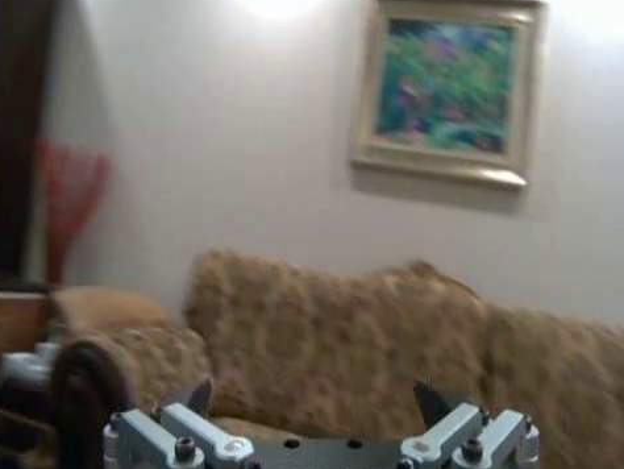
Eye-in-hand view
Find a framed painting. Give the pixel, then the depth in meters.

[448, 87], 2.08 meters

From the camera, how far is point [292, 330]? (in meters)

~1.77 meters.

